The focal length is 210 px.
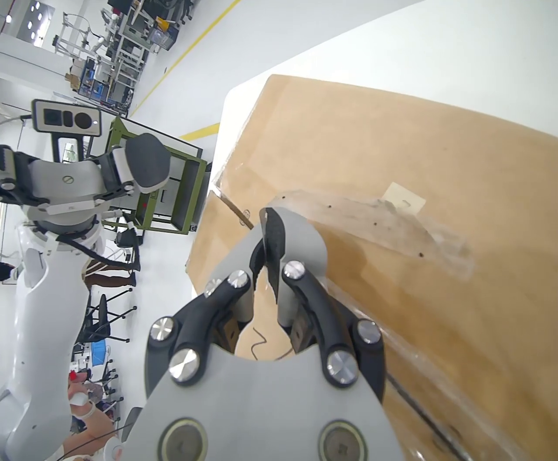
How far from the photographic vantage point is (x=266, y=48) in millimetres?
1596

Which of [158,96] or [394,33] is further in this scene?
[158,96]

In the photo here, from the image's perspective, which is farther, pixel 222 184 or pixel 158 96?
pixel 158 96

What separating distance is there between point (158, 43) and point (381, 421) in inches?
199.58

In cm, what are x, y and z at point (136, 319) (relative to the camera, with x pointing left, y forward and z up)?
(176.6, 268.9, -127.8)

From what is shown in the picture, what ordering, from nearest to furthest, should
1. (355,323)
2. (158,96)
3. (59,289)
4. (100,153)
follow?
(355,323), (59,289), (100,153), (158,96)

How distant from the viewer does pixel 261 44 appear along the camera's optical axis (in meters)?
1.65

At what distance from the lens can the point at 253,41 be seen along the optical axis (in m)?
1.74

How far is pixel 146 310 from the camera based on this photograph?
8.192 ft

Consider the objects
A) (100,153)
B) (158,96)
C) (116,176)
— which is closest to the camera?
(116,176)

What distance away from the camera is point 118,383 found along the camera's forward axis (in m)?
2.83

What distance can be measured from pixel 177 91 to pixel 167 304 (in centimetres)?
273.4

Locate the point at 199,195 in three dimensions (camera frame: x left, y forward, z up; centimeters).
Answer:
(62.4, 183.7, 23.8)

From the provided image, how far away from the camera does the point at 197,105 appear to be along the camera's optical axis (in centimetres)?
224.5

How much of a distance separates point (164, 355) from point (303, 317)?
1.85 inches

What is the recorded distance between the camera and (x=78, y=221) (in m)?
0.21

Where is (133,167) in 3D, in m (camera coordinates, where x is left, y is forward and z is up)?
(0.135, 0.201, 0.054)

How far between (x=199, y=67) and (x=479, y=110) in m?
3.02

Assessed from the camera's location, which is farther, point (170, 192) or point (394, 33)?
point (170, 192)

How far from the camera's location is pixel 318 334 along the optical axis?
0.212 ft

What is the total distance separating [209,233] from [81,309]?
0.730 feet

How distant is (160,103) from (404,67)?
3904 mm

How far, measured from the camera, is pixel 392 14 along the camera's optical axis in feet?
0.86
